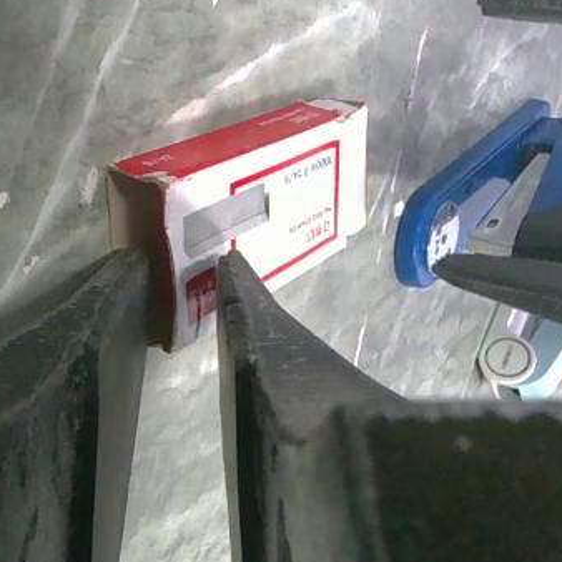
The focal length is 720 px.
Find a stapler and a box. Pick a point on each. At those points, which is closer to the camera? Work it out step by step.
Stapler: pixel (516, 200), depth: about 29.5 cm
Box: pixel (251, 190), depth: about 15.7 cm
Depths: 15.7 < 29.5
Closer: box
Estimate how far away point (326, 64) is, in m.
0.200
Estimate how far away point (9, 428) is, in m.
0.056
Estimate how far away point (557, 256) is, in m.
0.254
